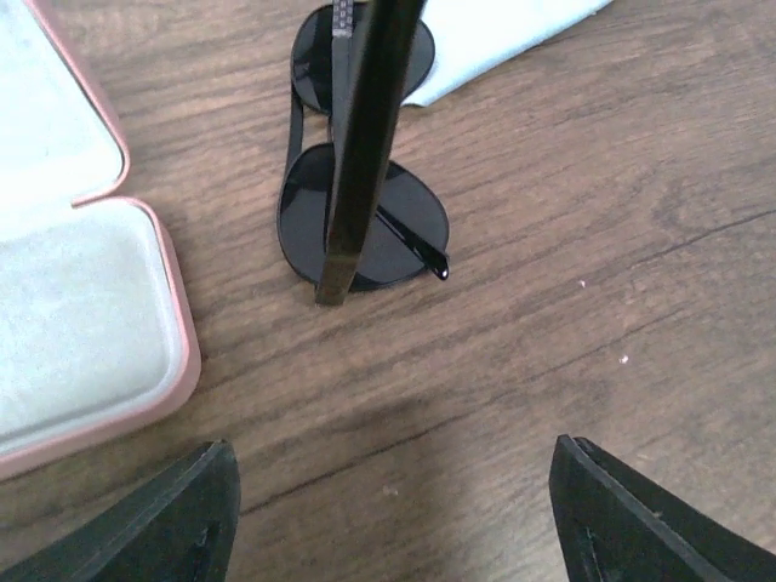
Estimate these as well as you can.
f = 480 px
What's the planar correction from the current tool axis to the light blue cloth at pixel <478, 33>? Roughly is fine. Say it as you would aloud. Four centimetres to the right, nine centimetres up
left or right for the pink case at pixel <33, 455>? Left
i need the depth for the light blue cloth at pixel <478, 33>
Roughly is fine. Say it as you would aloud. Twenty centimetres
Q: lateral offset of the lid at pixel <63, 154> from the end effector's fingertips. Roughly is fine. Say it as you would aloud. Ten centimetres to the left
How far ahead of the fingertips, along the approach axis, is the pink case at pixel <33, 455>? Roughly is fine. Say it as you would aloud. Two centimetres
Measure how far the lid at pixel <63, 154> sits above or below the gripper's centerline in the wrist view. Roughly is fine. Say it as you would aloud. Five centimetres up
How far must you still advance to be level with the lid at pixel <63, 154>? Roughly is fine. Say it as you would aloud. Seven centimetres
